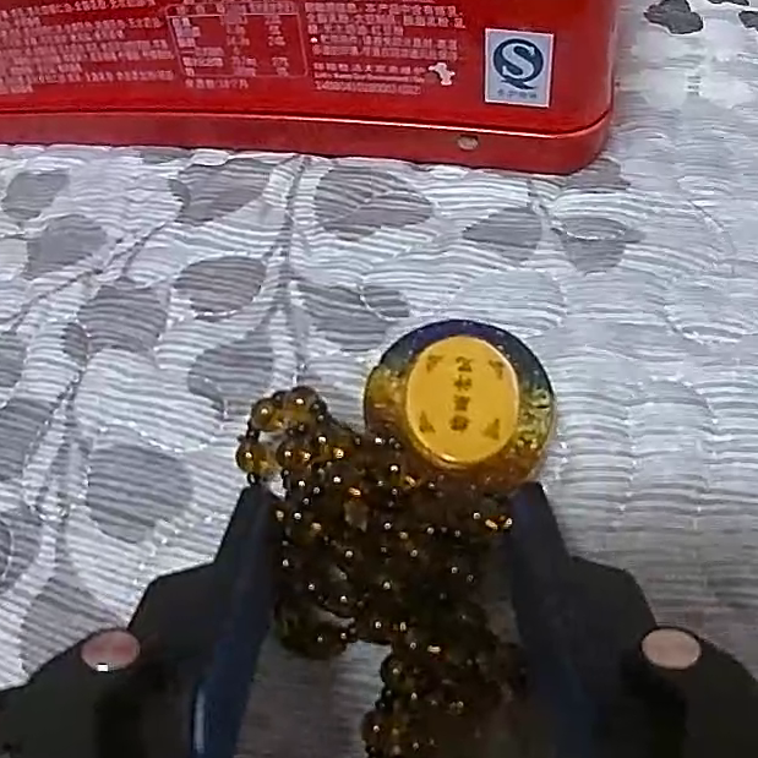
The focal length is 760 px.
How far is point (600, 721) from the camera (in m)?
0.07
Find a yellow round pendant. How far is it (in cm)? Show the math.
Position in the image: (454, 391)
Opposite edges: (384, 357), (548, 439)
Size in the image = √((548 - 384)² + (439 - 357)²) = 183 px
Actual size ≈ 3.2 cm
Distance from the camera = focal length × actual size / size in the image = 760 × 3.2 / 183 = 13.3 cm
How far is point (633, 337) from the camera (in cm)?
14.6
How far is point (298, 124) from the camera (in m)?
0.18
